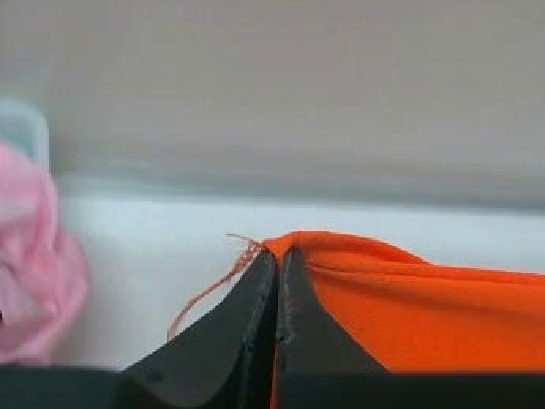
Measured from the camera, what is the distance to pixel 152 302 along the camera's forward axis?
26.00 inches

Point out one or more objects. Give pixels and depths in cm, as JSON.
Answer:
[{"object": "pink shirt", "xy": [19, 261], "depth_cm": 50.1}, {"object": "basket", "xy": [2, 122], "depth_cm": 62.6}]

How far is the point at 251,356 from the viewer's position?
0.086 metres

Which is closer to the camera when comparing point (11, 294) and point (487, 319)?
point (487, 319)

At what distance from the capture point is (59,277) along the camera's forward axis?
509mm

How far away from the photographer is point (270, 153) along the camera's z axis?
0.739 m

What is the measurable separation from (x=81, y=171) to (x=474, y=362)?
62.4cm

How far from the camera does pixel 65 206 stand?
70.4cm

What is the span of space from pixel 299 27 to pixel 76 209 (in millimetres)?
322

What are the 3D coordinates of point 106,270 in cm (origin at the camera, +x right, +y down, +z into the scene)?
(-17.5, 7.0, 67.0)

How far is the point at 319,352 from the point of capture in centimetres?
8.5

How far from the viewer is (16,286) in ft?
1.580

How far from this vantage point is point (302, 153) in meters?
0.744

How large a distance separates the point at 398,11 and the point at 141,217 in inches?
14.25

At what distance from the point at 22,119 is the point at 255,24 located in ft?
0.827

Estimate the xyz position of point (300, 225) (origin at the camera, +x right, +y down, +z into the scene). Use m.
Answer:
(0.036, 0.025, 0.765)

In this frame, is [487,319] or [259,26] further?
[259,26]

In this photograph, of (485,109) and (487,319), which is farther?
(485,109)
